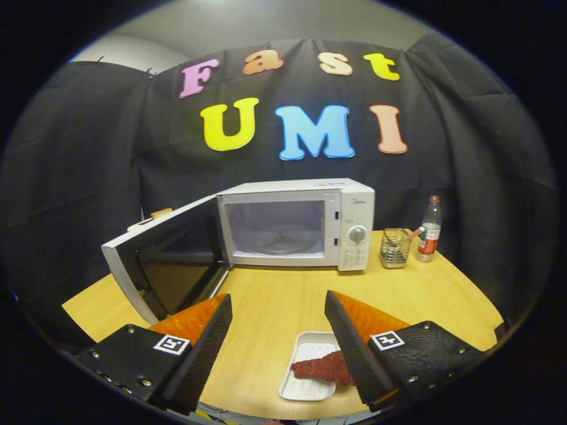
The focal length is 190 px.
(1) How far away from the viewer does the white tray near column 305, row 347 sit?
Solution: 0.237 m
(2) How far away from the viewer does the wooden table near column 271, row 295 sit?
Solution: 0.399 m
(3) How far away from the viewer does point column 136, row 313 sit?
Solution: 0.295 m
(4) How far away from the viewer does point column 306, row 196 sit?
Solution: 0.432 m
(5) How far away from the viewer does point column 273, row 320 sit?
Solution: 0.319 m
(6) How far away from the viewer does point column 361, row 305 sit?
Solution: 0.107 m
